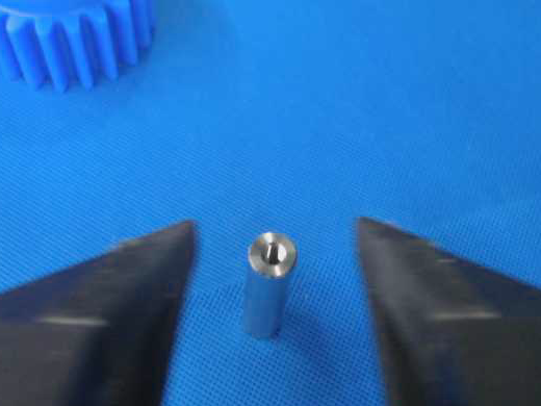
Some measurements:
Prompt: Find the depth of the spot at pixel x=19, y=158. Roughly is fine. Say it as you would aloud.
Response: twenty-two centimetres

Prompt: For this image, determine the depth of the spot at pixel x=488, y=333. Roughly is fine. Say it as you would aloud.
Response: eight centimetres

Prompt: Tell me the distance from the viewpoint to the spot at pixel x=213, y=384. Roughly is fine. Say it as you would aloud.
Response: nineteen centimetres

